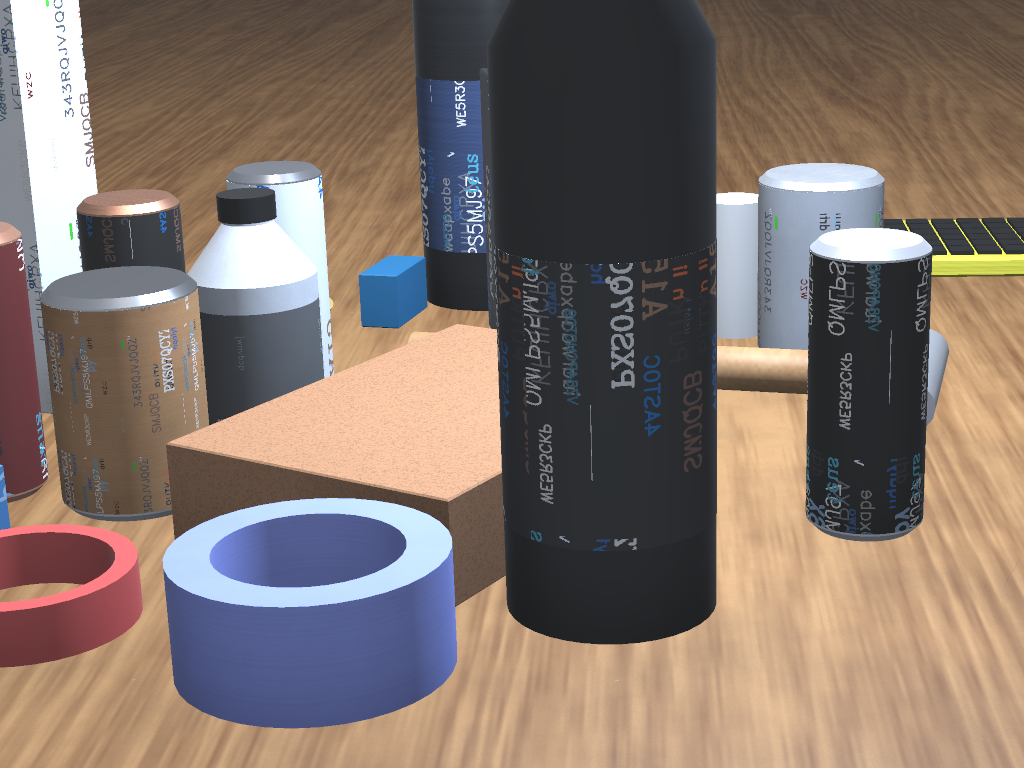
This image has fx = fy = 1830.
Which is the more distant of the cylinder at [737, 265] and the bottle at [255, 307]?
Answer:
the cylinder
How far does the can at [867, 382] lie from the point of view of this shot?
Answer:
798 millimetres
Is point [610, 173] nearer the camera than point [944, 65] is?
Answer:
yes
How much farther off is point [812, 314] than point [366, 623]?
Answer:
147 millimetres
